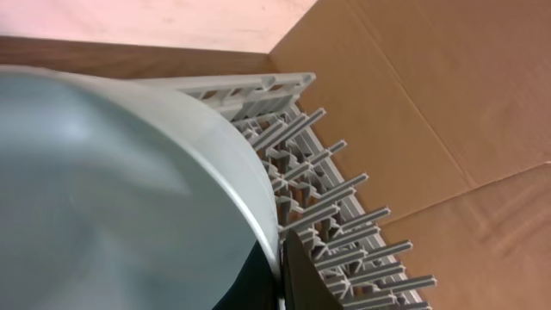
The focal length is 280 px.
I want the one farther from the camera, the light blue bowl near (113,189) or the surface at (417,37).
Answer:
The surface at (417,37) is further.
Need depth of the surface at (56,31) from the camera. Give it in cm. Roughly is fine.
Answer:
About 28 cm.
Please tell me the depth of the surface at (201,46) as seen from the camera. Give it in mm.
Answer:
I'd estimate 431 mm.
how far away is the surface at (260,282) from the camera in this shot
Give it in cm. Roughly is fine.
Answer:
Somewhere near 6 cm.
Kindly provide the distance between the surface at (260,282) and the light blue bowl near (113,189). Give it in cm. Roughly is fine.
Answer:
Close to 10 cm.
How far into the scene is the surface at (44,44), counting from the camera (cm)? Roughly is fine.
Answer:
About 27 cm from the camera.
